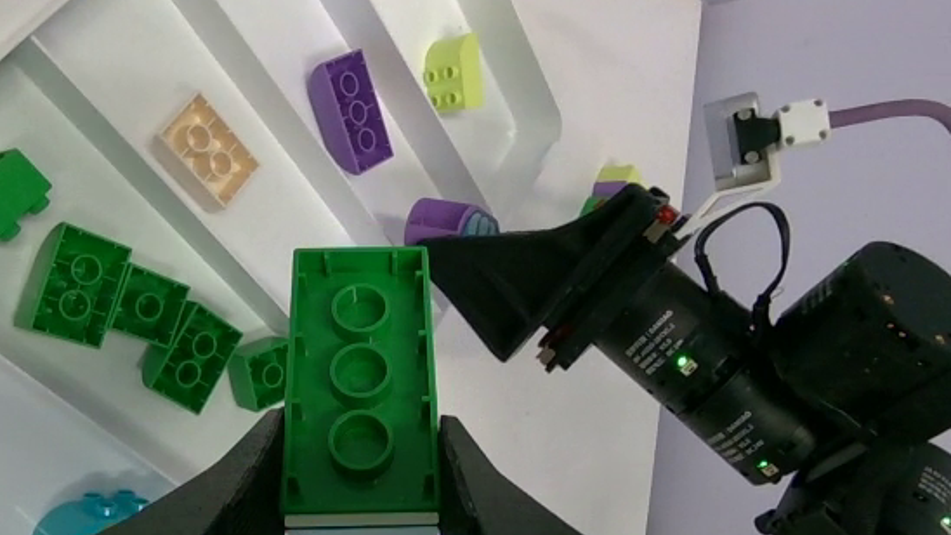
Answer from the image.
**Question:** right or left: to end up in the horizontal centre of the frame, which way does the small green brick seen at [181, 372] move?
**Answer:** right

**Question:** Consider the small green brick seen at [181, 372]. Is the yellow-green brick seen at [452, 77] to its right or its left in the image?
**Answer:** right

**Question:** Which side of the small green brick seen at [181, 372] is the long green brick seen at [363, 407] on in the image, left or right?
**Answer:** right

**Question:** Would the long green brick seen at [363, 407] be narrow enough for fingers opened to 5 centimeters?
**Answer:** yes

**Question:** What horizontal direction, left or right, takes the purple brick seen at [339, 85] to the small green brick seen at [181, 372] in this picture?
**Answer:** left

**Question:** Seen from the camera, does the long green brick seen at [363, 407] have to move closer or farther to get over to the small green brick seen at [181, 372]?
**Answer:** farther

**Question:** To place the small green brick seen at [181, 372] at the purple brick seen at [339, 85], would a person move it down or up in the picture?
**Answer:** up

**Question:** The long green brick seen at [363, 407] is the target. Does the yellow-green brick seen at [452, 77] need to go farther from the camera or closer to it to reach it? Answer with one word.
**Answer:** closer

